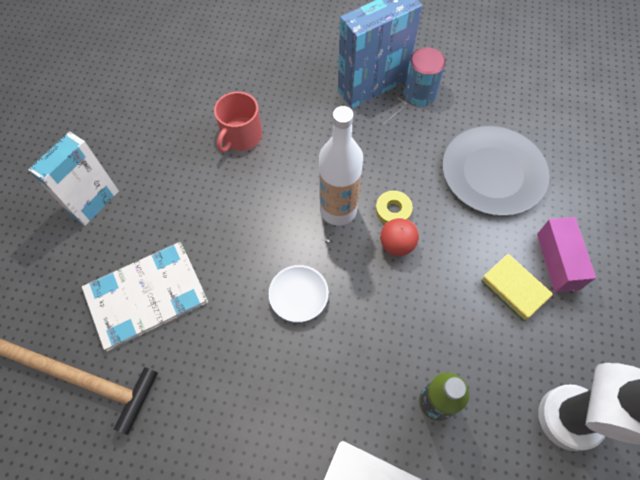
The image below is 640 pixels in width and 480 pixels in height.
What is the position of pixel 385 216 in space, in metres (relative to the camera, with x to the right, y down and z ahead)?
(0.130, -0.047, 1.045)

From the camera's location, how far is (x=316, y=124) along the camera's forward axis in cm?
116.7

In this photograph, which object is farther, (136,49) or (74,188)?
(136,49)

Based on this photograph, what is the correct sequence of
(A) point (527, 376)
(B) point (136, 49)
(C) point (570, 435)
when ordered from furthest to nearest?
(B) point (136, 49) → (A) point (527, 376) → (C) point (570, 435)

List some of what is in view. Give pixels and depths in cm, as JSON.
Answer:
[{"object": "mug", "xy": [238, 114], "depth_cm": 116.1}, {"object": "sponge", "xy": [516, 287], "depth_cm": 97.2}]

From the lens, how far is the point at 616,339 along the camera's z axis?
95.5 centimetres

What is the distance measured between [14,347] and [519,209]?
0.984m

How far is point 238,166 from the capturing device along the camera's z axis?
3.678 ft

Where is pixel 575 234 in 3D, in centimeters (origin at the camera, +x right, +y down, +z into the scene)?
(47.5, -1.0, 97.6)

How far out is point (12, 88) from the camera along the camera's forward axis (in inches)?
47.96

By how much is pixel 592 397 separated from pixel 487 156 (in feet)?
1.820

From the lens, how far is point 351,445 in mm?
870

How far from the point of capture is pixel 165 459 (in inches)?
34.42

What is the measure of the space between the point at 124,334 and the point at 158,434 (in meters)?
0.188

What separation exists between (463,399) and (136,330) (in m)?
0.579

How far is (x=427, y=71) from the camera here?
108.7cm

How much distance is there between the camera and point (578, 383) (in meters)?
0.922

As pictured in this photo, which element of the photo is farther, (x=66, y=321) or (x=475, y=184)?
(x=475, y=184)
